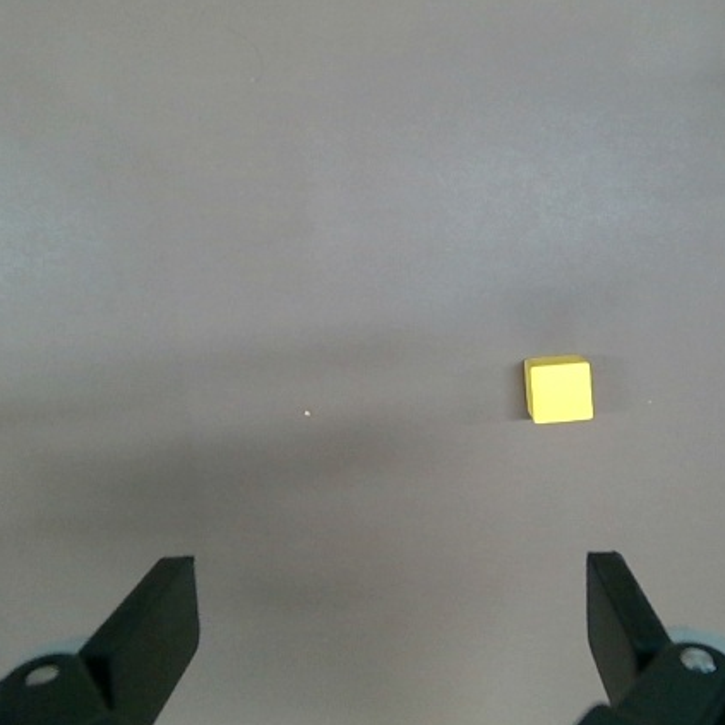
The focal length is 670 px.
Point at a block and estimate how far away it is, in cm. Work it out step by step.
Pixel: (557, 391)
Edges: (556, 355), (561, 422)
Apparent span = √((561 − 556)² + (422 − 355)²) = 67 px
Actual span ≈ 5.7 cm
Depth = focal length × actual span ÷ apparent span = 670 × 5.7 ÷ 67 = 57.0 cm
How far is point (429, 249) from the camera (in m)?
0.585
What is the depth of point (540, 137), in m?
0.572
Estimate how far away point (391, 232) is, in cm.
58.5
